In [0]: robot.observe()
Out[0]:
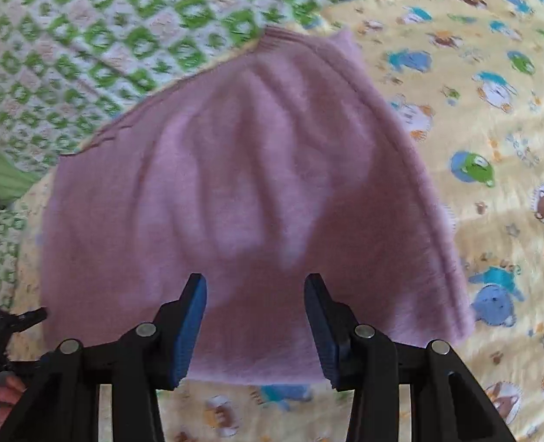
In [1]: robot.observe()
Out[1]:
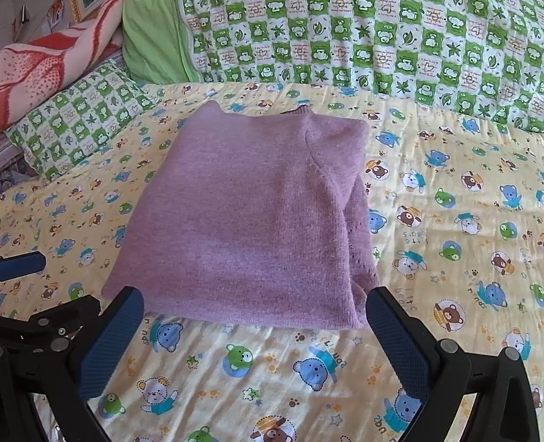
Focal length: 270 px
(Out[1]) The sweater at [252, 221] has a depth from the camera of 18.8 centimeters.
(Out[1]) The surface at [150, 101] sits 50.6 centimeters from the camera.
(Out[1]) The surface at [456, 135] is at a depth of 29.6 centimeters.
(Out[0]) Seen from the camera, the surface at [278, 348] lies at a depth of 13.3 centimeters.
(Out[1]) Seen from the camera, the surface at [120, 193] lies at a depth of 31.8 centimeters.
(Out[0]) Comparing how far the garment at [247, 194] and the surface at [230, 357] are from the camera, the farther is the garment at [247, 194].
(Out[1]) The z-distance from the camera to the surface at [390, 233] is 24.5 centimeters.
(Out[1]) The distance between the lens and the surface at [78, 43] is 37.4 centimeters.
